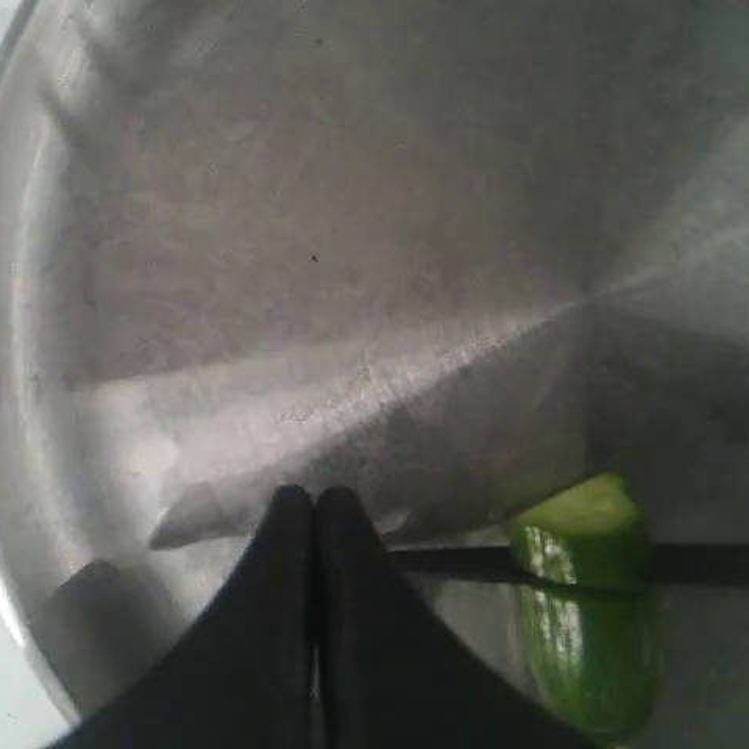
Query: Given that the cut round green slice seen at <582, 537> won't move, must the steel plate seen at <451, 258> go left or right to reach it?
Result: right
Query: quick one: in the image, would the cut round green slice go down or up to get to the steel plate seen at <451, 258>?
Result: up
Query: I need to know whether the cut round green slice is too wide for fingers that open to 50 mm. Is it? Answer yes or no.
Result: No
